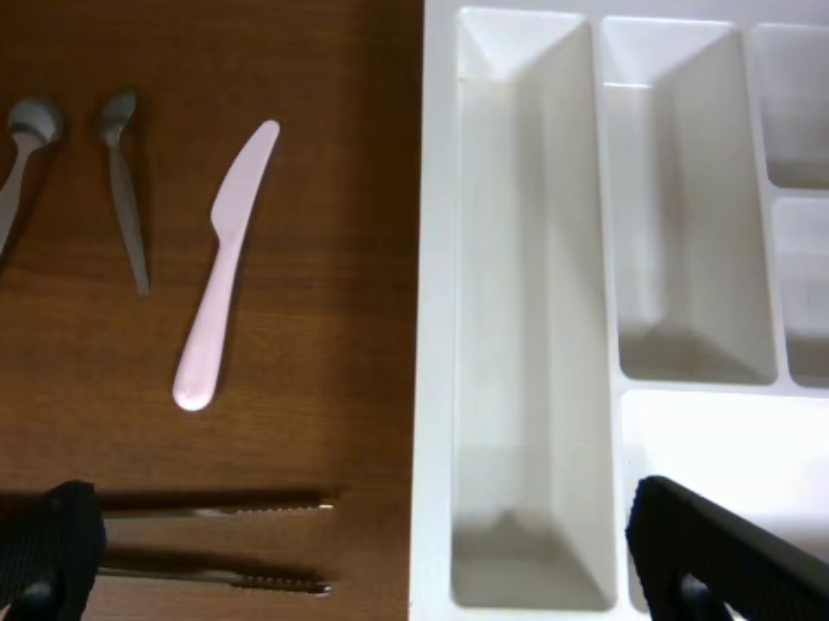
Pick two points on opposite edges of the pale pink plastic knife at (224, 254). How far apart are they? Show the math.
Actual span ~ 16.6 cm
Endpoints: (186, 409), (255, 130)
Span in pixels = sqrt((255 - 186)**2 + (409 - 130)**2) = 287 px
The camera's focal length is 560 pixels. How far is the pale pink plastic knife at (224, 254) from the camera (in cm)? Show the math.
Depth = focal length * actual span / span in pixels = 560 * 16.6 / 287 = 32.4 cm
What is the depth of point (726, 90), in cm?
30.7
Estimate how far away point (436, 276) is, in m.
0.266
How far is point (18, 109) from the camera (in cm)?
32.4
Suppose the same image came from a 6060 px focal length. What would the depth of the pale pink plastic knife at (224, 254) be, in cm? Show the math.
Depth = focal length * actual span / span in pixels = 6060 * 16.6 / 287 = 350.5 cm
